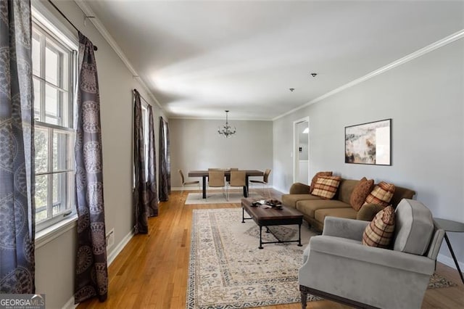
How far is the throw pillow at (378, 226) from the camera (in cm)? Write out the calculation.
Edge pixels: (386, 206), (386, 248)
True size ≈ 32.0 cm
Apparent size = 248 - 206 = 42 px
Focal length ≈ 220 px
Distance = focal length · true size / apparent size = 220 · 32.0 / 42 = 167.6 cm
